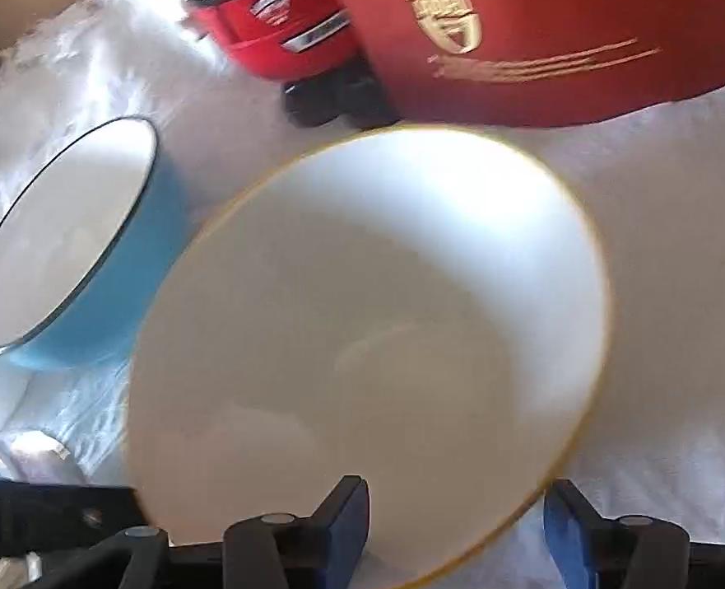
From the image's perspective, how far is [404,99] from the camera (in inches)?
11.51

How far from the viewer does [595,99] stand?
0.799ft

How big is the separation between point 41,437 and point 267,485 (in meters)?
0.144

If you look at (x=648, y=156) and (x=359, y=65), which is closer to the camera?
(x=648, y=156)

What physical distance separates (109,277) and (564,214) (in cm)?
18.4

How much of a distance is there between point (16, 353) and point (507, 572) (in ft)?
0.727

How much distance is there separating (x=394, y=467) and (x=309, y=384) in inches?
2.08

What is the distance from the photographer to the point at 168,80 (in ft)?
1.214

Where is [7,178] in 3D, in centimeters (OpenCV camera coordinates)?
(-28.2, -9.5, 42.3)

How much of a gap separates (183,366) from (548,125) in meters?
0.184

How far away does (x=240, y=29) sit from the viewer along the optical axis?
260 mm

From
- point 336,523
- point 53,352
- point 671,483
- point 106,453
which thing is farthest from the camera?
point 106,453

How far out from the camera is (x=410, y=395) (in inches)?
7.77

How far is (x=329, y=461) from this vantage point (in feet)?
0.600

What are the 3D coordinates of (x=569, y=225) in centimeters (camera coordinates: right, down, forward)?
(5.0, -1.7, 14.4)

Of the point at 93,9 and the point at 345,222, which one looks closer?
the point at 345,222

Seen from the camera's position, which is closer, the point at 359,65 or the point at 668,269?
the point at 668,269

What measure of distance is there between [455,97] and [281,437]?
17.4cm

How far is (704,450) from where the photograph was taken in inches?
6.47

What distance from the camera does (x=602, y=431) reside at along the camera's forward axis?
0.600ft

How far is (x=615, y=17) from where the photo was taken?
8.19 inches

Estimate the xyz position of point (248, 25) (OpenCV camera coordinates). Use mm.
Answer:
(-54, -121, 257)

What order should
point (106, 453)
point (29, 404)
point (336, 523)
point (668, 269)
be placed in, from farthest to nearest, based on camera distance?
point (29, 404) > point (106, 453) > point (668, 269) > point (336, 523)
